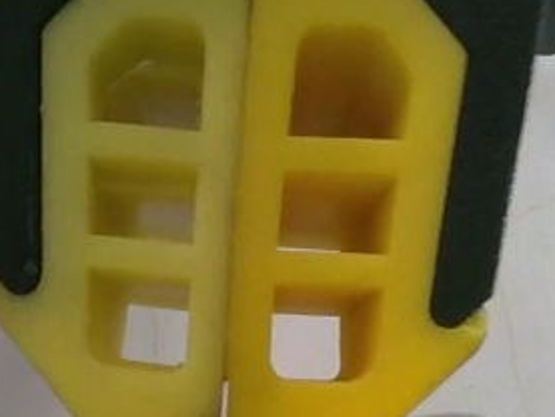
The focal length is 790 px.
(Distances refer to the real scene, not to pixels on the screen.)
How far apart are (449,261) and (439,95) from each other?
1.6 centimetres

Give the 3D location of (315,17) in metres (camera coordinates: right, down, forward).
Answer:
(0.003, -0.017, 0.074)

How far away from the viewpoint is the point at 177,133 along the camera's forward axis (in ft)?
0.245

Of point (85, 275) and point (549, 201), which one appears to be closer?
point (85, 275)

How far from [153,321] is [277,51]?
0.800ft

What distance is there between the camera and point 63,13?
2.88 inches

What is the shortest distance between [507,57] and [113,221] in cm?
4.1

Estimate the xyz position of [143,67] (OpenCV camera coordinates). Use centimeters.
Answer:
(-1.4, -1.4, 8.0)

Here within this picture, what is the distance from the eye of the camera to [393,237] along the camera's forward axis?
0.077m

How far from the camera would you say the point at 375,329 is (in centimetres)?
8.0

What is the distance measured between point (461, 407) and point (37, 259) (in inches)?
8.57

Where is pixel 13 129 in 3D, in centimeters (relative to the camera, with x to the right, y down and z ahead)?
(-2.5, -0.8, 7.4)

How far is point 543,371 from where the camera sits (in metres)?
0.270

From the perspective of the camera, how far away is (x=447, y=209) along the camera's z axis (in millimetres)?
77

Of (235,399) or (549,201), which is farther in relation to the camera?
(549,201)

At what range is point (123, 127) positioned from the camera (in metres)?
0.074

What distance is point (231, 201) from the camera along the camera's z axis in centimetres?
7.6

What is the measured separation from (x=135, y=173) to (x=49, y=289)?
0.014 m

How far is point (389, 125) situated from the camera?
8.1 centimetres

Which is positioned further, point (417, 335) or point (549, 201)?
point (549, 201)
